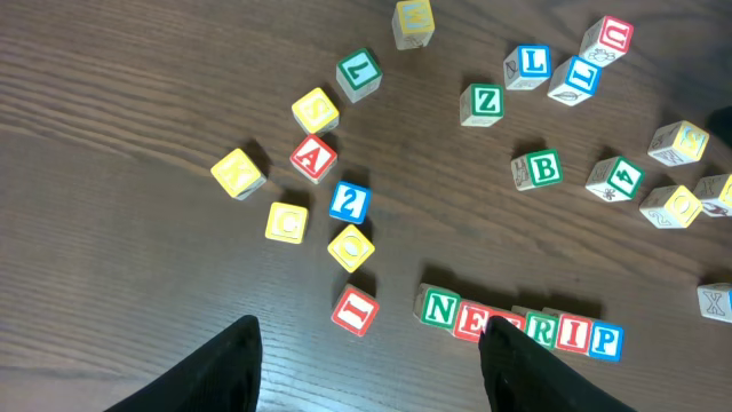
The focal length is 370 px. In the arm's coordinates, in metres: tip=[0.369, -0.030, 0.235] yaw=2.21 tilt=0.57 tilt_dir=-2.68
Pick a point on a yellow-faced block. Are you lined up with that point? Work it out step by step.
Yellow-faced block: pixel (351, 250)
Spot straight below the gripper: (335, 271)
Offset right in the image ≈ 0.013 m
Offset up in the image ≈ 0.020 m
Image right, in the arm's axes = (cos(yaw), sin(yaw)) = (cos(2.21), sin(2.21)) = (-0.597, 0.803)
Image up, in the arm's axes = (-sin(yaw), cos(yaw)) = (-0.803, -0.597)
Move = offset right × image right + offset up × image up = 0.013 × (-0.597, 0.803) + 0.020 × (-0.803, -0.597) = (-0.024, -0.002) m
Target = tip + move = (0.369, -0.030) + (-0.024, -0.002) = (0.345, -0.032) m
Length of the move = √((-0.024)² + (-0.002)²) = 0.024 m
Lined up (within 0.02 m)? 0.024 ≥ 0.02, so no
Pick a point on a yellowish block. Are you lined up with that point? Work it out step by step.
Yellowish block: pixel (240, 177)
Spot straight below the gripper: (335, 271)
Offset right in the image ≈ -0.079 m
Offset up in the image ≈ 0.078 m
Image right, in the arm's axes = (cos(yaw), sin(yaw)) = (cos(2.21), sin(2.21)) = (-0.597, 0.803)
Image up, in the arm's axes = (-sin(yaw), cos(yaw)) = (-0.803, -0.597)
Move = offset right × image right + offset up × image up = -0.079 × (-0.597, 0.803) + 0.078 × (-0.803, -0.597) = (-0.015, -0.110) m
Target = tip + move = (0.369, -0.030) + (-0.015, -0.110) = (0.354, -0.140) m
Length of the move = √((-0.015)² + (-0.110)²) = 0.111 m
Lined up (within 0.02 m)? 0.111 ≥ 0.02, so no
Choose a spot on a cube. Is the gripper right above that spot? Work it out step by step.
Cube: pixel (615, 176)
Spot straight below the gripper: (335, 271)
Offset right in the image ≈ 0.252 m
Offset up in the image ≈ 0.088 m
Image right, in the arm's axes = (cos(yaw), sin(yaw)) = (cos(2.21), sin(2.21)) = (-0.597, 0.803)
Image up, in the arm's axes = (-sin(yaw), cos(yaw)) = (-0.803, -0.597)
Move = offset right × image right + offset up × image up = 0.252 × (-0.597, 0.803) + 0.088 × (-0.803, -0.597) = (-0.221, 0.150) m
Target = tip + move = (0.369, -0.030) + (-0.221, 0.150) = (0.148, 0.120) m
Length of the move = √((-0.221)² + 0.150²) = 0.267 m
Lined up (within 0.02 m)? 0.267 ≥ 0.02, so no
